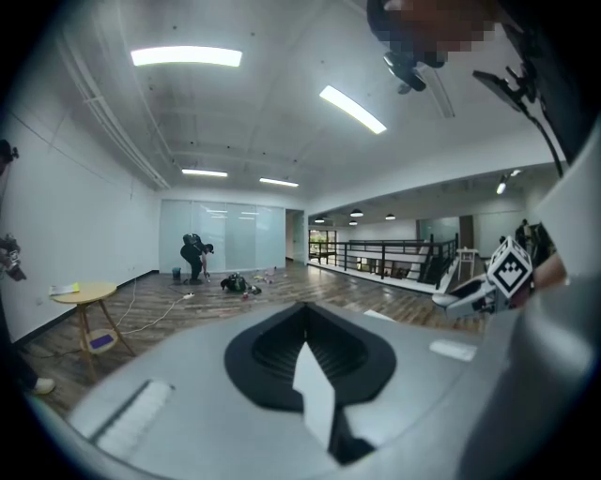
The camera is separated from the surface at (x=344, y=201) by three hundred eighty centimetres.
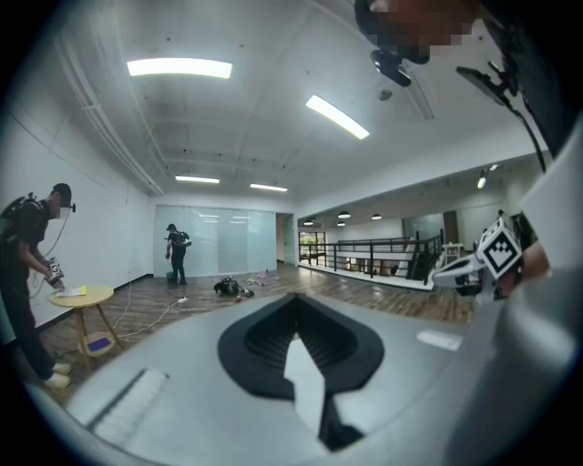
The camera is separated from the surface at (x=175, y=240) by two hundred sixty-six centimetres.
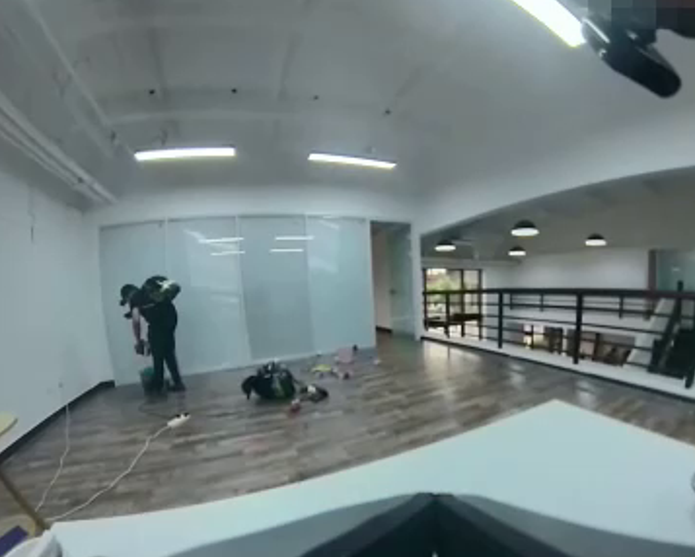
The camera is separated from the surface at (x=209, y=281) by four hundred twenty-four centimetres.
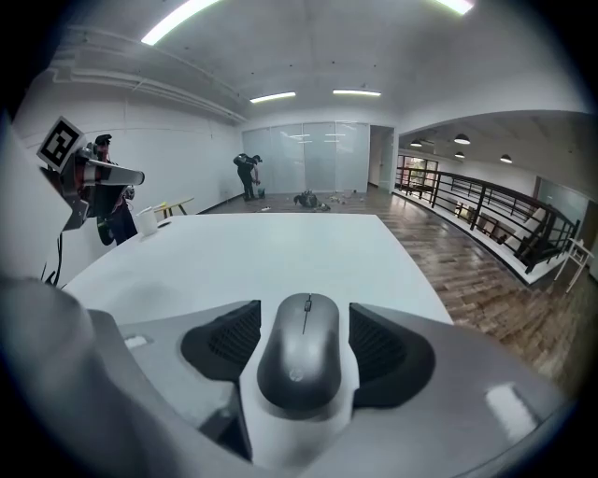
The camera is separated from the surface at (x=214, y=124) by two hundred seventy-nine centimetres.
